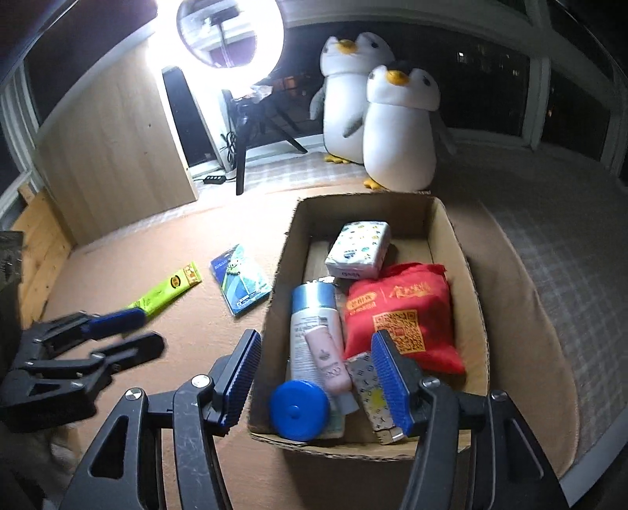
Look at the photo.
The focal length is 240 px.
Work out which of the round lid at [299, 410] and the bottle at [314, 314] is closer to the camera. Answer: the round lid
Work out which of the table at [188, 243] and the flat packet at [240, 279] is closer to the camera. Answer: the flat packet
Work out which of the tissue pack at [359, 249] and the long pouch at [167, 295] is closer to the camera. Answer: the tissue pack
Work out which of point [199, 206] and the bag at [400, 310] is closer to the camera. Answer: the bag at [400, 310]
